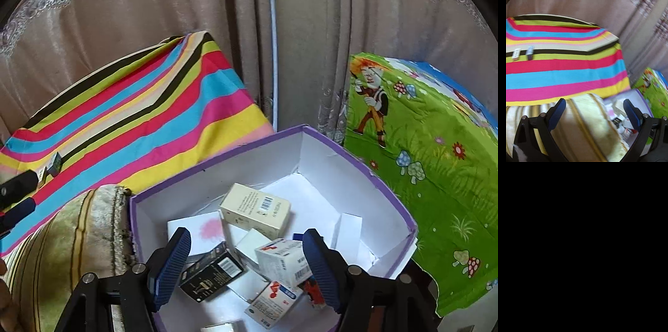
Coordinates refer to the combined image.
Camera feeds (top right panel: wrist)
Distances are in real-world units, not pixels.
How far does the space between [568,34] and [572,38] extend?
47mm

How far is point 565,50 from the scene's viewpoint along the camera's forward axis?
0.375 m

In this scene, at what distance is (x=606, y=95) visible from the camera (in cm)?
28.8

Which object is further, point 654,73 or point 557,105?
point 654,73

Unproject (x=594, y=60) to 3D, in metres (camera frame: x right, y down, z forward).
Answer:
(0.039, -0.113, 0.406)

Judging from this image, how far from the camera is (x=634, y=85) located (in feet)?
2.156

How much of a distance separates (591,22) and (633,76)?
3.014 ft

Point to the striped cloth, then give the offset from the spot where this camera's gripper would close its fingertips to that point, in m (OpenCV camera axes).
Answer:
(568, 69), offset (-0.086, -0.072, 0.166)

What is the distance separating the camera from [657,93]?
0.438 m

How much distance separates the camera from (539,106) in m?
0.142

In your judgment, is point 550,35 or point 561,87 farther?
point 550,35

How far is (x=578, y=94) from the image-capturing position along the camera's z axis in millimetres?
246

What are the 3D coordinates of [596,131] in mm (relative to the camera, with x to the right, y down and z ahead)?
(15, 97, 123)

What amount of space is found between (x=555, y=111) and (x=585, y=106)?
3.68 inches

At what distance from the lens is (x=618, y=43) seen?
1.377 feet

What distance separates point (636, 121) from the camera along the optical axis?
0.062 metres

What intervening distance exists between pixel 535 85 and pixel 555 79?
3.03 inches

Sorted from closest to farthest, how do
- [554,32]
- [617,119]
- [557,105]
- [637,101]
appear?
[557,105] → [617,119] → [637,101] → [554,32]
